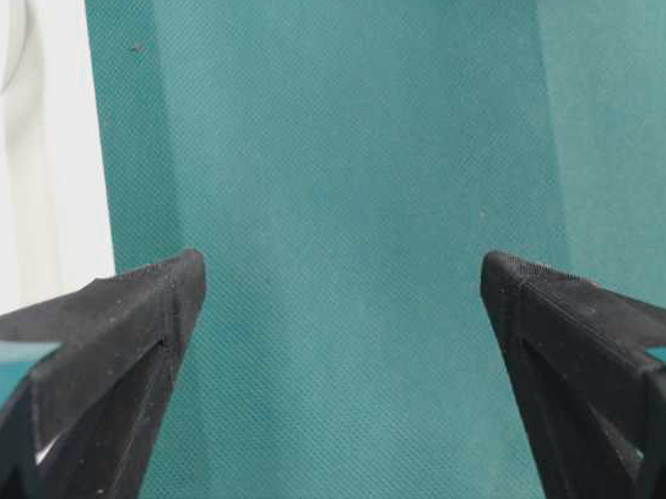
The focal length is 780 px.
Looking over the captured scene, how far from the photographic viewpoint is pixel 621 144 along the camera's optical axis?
0.778 ft

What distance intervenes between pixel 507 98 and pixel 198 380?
12.6 cm

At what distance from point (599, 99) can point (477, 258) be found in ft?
0.203

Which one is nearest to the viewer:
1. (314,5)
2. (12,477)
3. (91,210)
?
(12,477)

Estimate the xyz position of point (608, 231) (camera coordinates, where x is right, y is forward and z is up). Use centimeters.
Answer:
(8.2, 23.3, 0.5)

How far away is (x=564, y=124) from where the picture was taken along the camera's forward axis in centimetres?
23.8

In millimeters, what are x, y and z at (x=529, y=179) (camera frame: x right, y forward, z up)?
(59, 236, 21)

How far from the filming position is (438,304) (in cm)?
23.2

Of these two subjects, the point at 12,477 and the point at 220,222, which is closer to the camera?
the point at 12,477

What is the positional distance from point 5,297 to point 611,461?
0.594 ft

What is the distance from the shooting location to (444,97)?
0.240m

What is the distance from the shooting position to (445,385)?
0.228 metres

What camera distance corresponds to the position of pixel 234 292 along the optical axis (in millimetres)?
233

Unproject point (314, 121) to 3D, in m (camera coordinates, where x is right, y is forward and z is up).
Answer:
(-0.006, 0.240, 0.039)

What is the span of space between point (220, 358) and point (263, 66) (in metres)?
0.091

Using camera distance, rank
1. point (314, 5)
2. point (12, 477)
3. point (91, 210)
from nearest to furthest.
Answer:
point (12, 477), point (91, 210), point (314, 5)

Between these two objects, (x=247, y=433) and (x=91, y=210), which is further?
(x=247, y=433)

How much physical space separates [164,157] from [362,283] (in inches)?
2.84

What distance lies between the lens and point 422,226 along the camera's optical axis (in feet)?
0.771

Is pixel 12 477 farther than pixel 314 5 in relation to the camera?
No

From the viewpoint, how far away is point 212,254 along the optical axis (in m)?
0.235

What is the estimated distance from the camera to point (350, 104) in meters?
0.241
